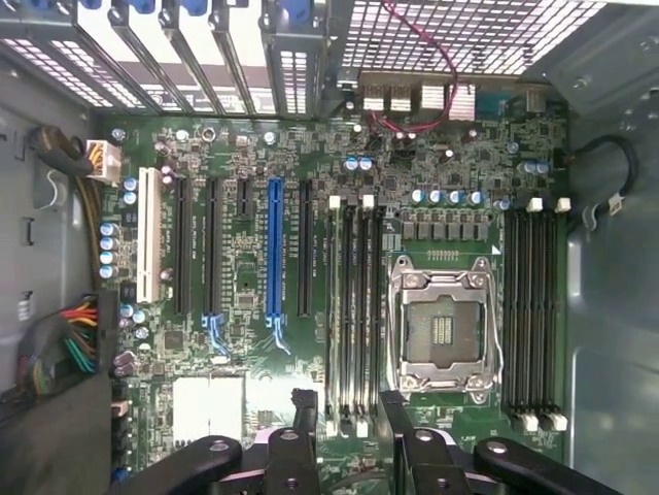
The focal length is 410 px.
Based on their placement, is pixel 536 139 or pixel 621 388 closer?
pixel 621 388

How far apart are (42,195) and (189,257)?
89mm

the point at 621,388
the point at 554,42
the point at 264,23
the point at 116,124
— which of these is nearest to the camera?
the point at 264,23

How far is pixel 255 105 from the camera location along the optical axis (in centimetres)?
25.5

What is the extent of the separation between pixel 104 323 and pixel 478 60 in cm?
27.4

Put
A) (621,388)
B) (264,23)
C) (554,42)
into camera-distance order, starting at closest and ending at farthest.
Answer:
(264,23), (554,42), (621,388)

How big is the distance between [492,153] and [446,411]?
18.6 centimetres

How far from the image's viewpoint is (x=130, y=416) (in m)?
0.270

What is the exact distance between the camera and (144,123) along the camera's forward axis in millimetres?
272

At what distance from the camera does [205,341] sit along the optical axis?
274 mm

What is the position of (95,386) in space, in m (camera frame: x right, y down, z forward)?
(-0.134, 0.077, 0.231)

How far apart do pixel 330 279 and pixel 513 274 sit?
0.129 metres

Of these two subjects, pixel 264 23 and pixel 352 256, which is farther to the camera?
pixel 352 256

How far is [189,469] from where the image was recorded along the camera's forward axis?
0.082 metres

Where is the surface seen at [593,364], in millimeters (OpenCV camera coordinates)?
(175, 74, 265)

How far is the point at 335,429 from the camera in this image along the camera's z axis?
0.896 feet

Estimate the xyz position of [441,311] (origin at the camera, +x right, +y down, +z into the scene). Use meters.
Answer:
(0.078, 0.041, 0.281)

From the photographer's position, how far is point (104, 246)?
26.2cm

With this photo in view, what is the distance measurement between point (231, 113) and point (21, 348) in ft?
0.593

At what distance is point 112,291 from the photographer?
0.263 meters

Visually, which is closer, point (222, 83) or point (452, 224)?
point (222, 83)

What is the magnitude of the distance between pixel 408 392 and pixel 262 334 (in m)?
0.108

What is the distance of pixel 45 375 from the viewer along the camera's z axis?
0.204 metres
